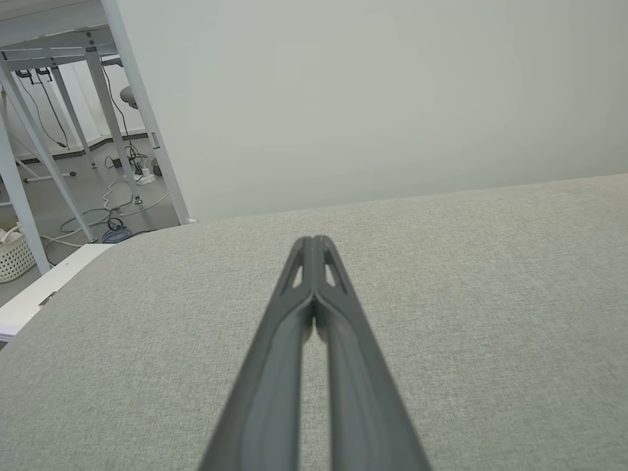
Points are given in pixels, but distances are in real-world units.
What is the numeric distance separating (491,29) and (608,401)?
23.65 inches

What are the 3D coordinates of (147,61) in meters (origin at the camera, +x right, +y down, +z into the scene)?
(-0.320, -0.335, 0.581)

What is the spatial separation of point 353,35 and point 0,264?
1344mm

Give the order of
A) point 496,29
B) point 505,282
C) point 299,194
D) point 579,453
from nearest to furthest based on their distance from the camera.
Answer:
1. point 579,453
2. point 505,282
3. point 496,29
4. point 299,194

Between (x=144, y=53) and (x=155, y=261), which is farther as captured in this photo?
(x=144, y=53)

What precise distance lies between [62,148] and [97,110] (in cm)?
43.5

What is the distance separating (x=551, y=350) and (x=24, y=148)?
3.572 metres

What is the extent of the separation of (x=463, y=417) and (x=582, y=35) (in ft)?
2.317

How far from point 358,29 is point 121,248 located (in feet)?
1.785

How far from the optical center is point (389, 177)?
70.6cm

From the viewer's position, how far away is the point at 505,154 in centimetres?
67.6

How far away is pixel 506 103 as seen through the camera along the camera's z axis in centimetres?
61.9

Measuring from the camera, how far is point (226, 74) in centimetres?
59.2

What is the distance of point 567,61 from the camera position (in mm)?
577

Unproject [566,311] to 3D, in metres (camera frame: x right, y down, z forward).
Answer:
(0.200, 0.060, 0.256)

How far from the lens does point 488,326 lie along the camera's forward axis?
254 mm

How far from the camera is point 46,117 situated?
88.16 inches

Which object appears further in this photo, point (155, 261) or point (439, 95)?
point (439, 95)

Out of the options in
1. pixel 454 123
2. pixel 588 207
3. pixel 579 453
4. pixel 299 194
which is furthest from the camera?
pixel 299 194

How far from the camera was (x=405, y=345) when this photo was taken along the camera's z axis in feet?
0.819

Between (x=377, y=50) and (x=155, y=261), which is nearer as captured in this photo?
(x=155, y=261)

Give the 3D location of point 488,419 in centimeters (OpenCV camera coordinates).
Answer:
(10.8, 11.4, 20.1)

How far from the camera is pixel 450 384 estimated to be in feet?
0.724
